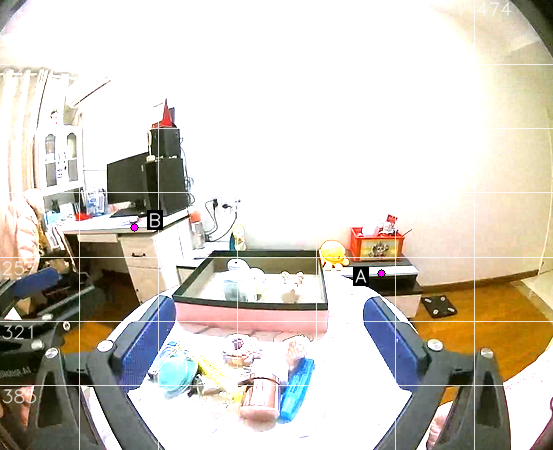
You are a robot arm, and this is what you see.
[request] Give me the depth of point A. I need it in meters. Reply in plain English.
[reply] Along the camera's viewing axis, point A is 1.1 meters out.
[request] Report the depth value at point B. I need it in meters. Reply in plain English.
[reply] The z-distance from the camera to point B is 1.1 meters.
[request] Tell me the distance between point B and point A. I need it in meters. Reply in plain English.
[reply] Point A lies at a distance from point B of about 1.4 meters.
